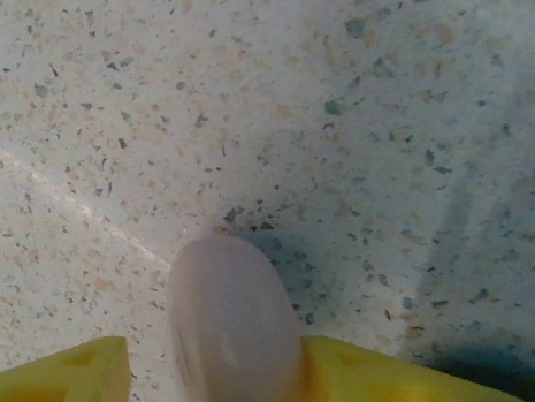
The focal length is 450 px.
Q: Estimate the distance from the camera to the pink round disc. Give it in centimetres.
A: about 7.7 centimeters
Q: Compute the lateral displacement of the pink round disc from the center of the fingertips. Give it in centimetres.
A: 0.3 centimeters to the right
